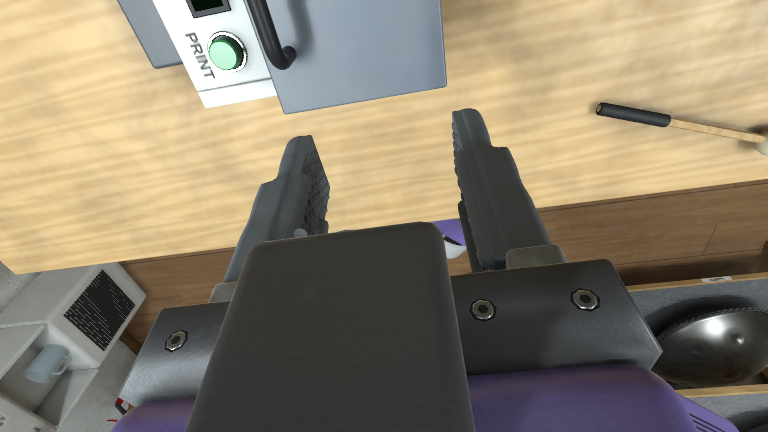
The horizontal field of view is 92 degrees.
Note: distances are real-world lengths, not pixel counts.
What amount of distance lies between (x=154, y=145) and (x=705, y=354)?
2009 millimetres

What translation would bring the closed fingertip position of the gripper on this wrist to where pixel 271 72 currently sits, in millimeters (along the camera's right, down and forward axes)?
(-77, -70, 94)

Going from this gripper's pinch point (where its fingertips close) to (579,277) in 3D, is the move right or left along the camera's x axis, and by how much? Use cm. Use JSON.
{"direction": "right", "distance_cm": 3.5}

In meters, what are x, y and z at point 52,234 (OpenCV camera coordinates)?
(-0.495, 0.028, 0.556)

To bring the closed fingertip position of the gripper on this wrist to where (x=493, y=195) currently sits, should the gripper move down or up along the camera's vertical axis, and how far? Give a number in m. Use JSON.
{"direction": "down", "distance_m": 0.021}

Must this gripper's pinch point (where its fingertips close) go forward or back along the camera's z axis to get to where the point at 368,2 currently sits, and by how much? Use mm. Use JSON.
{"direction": "forward", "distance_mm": 68}

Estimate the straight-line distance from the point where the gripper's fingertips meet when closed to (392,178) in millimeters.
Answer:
329

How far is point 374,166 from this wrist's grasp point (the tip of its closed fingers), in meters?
0.32

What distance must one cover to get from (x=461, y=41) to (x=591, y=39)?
0.13 m

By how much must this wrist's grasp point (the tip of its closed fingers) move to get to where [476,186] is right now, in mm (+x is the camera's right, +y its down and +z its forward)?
(26, 18, -47)

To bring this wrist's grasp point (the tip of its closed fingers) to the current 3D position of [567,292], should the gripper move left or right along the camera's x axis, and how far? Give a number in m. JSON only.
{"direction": "right", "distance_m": 0.032}

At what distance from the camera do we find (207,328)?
7.6 cm

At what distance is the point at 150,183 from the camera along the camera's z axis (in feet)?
1.63

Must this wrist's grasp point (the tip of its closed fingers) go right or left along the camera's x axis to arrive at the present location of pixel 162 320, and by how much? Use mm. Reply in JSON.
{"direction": "left", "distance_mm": 48}

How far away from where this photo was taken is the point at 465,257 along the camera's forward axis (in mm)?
1755

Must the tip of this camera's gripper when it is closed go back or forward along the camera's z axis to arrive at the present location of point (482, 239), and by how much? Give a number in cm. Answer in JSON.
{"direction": "back", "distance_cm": 6.2}

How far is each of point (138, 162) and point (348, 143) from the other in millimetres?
273

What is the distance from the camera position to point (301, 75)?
251 millimetres

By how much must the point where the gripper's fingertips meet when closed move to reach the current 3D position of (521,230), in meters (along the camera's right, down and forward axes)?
(0.033, 0.030, -0.064)

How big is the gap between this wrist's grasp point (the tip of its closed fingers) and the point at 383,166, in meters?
0.32
